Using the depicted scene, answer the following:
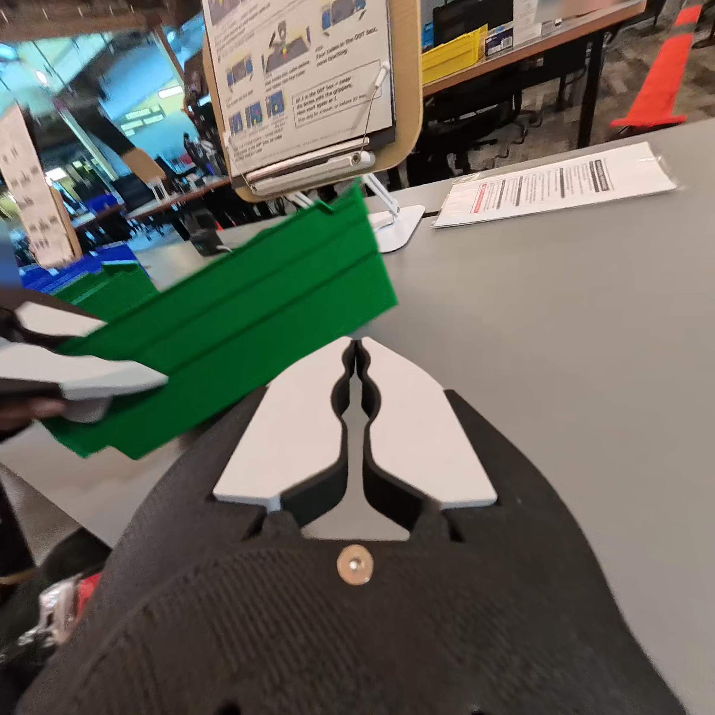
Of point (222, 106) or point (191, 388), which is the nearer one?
point (191, 388)

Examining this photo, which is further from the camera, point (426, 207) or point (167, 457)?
point (426, 207)

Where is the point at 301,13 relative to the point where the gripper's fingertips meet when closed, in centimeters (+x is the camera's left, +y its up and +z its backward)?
(6.6, 40.2, -21.1)

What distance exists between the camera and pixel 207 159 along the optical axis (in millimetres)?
2120

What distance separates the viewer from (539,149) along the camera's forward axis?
97.37 inches

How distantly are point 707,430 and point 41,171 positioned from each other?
1.57 meters

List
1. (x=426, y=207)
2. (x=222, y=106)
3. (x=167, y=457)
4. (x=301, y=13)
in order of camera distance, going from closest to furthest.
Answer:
(x=167, y=457), (x=301, y=13), (x=222, y=106), (x=426, y=207)

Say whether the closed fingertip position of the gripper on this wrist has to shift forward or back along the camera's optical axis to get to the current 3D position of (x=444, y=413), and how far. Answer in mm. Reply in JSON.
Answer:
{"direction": "back", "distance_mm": 58}

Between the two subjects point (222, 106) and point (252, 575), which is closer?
point (252, 575)

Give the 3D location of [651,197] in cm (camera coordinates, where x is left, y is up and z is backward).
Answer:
(-35.1, 19.1, -35.8)

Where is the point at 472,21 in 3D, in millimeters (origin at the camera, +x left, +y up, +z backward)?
(-668, 1947, -1740)

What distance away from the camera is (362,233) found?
0.23 metres

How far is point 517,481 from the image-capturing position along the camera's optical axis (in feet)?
0.23

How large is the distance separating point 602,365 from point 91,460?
52.7 cm

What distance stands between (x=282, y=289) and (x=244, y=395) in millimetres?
97

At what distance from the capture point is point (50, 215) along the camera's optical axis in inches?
39.48

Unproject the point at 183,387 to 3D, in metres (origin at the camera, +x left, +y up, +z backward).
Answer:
(0.136, -0.023, -0.234)

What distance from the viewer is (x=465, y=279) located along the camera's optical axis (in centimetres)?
36.3

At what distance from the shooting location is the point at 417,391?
9.7 cm

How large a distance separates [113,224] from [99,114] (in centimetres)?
201.7

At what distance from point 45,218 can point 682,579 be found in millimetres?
1614

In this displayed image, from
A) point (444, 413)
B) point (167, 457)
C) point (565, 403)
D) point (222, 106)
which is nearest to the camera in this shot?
point (444, 413)

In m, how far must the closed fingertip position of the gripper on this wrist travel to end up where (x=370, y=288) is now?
0.12

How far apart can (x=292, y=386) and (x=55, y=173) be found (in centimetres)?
723.3

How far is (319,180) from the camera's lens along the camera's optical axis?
0.43 meters

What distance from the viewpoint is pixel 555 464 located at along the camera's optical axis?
19.2cm

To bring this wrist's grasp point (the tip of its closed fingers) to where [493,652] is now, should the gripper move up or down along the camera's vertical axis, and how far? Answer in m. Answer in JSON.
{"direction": "down", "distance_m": 0.048}
